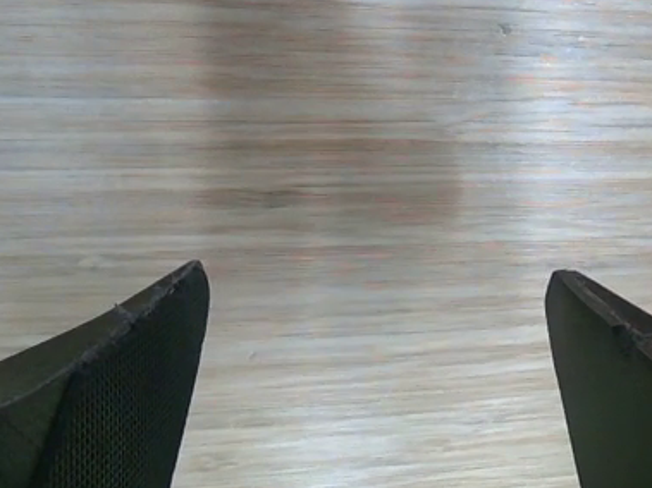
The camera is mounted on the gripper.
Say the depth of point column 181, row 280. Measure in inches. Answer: 5 in.
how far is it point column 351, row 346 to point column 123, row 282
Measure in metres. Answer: approx 0.06 m
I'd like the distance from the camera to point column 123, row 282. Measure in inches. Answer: About 7 in from the camera.
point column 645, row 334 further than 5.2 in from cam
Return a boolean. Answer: false
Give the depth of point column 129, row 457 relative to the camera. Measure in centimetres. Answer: I'd say 11 cm.
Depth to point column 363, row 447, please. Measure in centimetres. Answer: About 21 cm.
